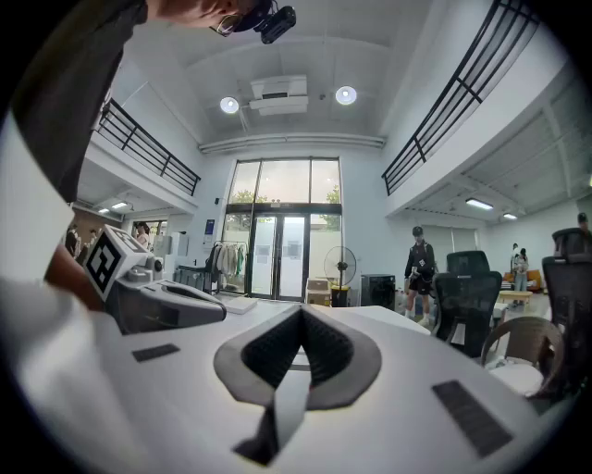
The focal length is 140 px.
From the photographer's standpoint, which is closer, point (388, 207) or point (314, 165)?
point (388, 207)

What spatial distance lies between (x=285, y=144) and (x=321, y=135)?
1249mm

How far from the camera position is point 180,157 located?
3.253m

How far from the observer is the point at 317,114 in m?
3.818

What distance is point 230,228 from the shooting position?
13.606 feet

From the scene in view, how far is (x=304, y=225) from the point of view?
4014 mm

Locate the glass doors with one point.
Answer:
(282,255)

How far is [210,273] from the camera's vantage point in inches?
134.19

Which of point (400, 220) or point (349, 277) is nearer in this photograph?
point (349, 277)

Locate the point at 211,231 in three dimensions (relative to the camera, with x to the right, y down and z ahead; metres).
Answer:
(-2.734, -0.091, 3.847)

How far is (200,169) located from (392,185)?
6.472 m

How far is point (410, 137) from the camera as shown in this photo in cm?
245.1

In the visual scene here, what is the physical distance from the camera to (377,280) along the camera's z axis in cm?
265.2

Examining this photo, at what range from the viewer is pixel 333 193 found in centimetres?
422.1

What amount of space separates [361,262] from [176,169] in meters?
6.101

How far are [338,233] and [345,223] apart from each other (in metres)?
0.398

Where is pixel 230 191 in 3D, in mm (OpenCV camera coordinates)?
(-2386, -1493, 4360)

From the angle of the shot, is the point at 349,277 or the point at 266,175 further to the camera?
the point at 266,175
